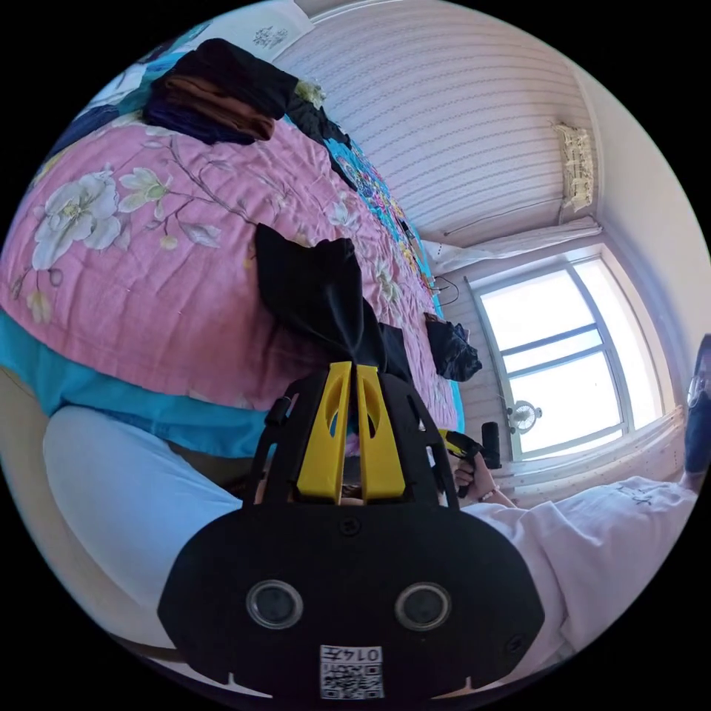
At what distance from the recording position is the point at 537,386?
1.470 meters

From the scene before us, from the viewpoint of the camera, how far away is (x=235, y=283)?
0.190m

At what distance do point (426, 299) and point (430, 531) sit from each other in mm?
1264

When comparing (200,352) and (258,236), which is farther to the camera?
(258,236)

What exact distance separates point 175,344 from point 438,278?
8.056 feet

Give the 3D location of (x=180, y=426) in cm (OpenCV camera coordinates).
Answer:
(-16.9, 5.9, 14.9)

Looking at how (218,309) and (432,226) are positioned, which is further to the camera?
(432,226)

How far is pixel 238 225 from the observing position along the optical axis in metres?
0.197

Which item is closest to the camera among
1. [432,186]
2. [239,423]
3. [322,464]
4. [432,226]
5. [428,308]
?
[322,464]

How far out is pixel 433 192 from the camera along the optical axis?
1.427 meters

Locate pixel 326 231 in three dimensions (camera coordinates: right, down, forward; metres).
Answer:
(-0.066, -0.272, 0.375)

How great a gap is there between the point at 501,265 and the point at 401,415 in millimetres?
2458

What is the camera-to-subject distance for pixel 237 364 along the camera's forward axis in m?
0.187

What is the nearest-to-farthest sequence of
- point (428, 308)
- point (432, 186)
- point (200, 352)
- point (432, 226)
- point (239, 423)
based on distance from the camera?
point (200, 352)
point (239, 423)
point (428, 308)
point (432, 186)
point (432, 226)

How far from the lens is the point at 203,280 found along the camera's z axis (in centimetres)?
16.0

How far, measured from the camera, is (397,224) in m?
1.093

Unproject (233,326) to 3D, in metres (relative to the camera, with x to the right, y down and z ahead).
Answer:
(-0.125, -0.038, 0.185)

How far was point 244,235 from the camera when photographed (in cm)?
20.4

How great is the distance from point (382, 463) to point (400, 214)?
1.727 metres

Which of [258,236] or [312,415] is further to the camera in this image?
[258,236]

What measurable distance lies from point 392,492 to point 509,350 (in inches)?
86.84

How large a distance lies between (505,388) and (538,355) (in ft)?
1.646

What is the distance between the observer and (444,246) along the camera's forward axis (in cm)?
179.1
